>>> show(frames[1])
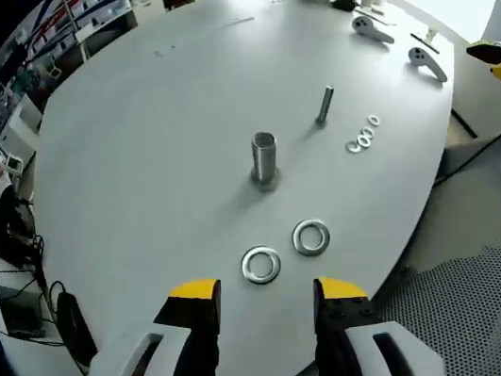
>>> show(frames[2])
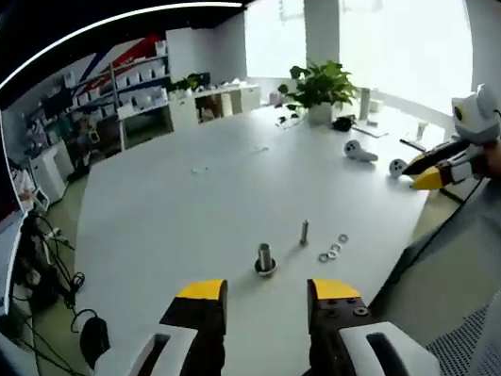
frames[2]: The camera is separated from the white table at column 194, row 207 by 489 mm.
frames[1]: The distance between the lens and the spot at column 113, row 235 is 197 mm.
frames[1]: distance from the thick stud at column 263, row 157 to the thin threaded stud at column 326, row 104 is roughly 112 mm
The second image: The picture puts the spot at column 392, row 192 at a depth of 466 mm.
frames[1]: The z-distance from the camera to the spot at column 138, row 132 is 259 mm.
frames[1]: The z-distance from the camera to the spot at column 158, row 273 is 177 mm.
